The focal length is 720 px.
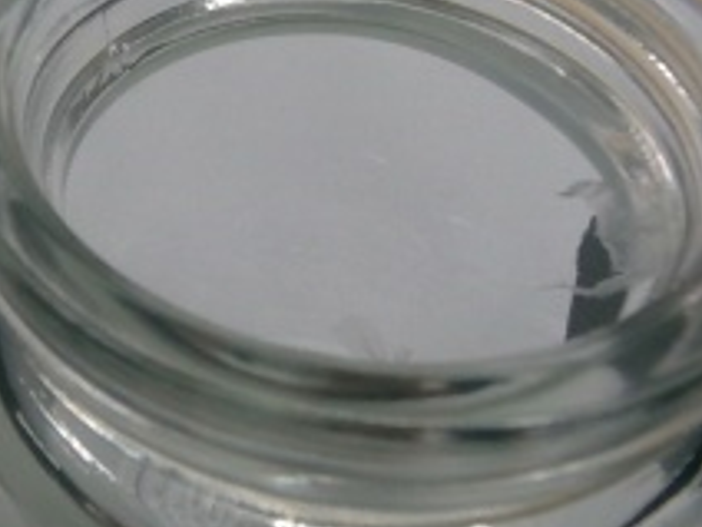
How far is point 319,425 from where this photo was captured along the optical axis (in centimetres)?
6.5

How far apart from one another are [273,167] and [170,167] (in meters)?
0.033

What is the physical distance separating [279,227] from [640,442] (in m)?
0.150

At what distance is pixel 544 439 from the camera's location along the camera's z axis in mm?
72

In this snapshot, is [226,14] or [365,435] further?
[226,14]

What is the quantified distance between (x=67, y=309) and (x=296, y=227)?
149mm

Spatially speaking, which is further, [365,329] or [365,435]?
[365,329]

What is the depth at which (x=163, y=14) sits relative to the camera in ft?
0.506

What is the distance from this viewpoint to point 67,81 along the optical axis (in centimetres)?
13.5

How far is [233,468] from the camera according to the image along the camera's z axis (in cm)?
6.6

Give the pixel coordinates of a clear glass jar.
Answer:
[369,230]

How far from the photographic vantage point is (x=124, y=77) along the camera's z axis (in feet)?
0.506

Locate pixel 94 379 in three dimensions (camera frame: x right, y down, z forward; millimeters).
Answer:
(-24, 11, 67)

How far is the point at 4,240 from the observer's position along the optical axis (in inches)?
2.91

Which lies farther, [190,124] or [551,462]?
[190,124]

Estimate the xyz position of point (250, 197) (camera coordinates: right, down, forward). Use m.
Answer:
(-0.031, -0.021, 0.220)

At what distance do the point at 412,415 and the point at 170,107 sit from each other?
0.193m

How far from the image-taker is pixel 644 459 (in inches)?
3.03
